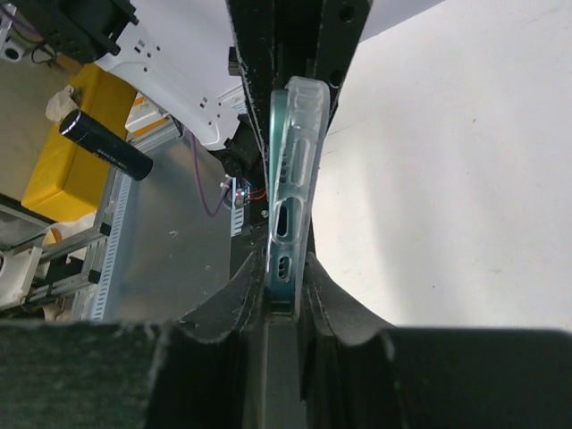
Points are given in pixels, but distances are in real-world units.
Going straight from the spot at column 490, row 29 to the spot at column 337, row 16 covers 54 centimeters.
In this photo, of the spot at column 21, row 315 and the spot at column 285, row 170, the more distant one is the spot at column 21, row 315.
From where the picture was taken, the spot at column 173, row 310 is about 62 centimeters away.
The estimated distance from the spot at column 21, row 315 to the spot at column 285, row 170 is 104 centimeters.
